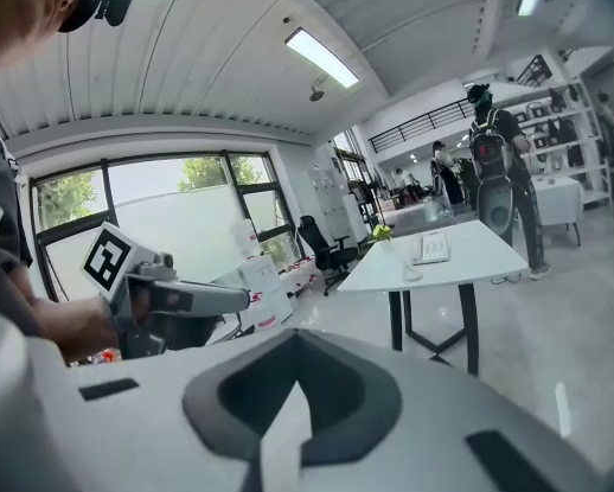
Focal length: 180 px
distance camera to pixel (x=415, y=307): 148 centimetres.
the telephone or pixel (x=254, y=153) farther away: Pixel (x=254, y=153).
